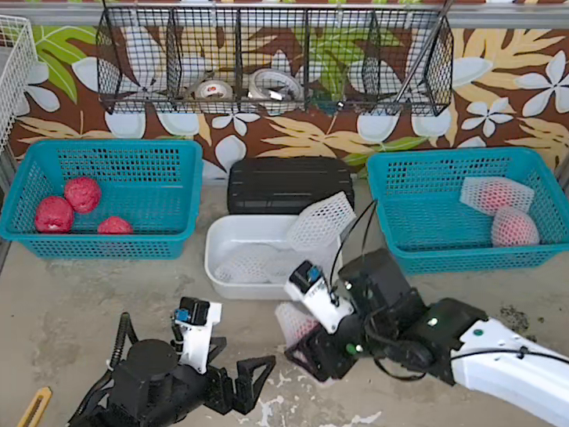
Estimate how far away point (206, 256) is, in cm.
102.9
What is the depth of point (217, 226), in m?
1.075
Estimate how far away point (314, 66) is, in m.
1.013
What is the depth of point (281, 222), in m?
1.090
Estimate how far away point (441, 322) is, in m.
0.609
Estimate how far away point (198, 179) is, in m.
1.115
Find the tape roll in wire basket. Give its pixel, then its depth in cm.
(212, 88), 97.9 cm
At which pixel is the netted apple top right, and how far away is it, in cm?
(493, 195), 113.3 cm
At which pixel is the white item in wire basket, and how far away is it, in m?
(268, 83), 1.012 m
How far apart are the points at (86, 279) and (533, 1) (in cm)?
91.8
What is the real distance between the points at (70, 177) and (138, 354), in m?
0.671
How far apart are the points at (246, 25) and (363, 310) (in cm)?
54.2
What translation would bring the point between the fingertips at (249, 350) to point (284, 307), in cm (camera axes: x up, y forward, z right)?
5.9, 2.1, 5.1
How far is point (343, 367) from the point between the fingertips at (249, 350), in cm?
14.4
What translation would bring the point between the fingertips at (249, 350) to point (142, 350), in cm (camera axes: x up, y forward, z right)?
3.2, -16.8, -11.7
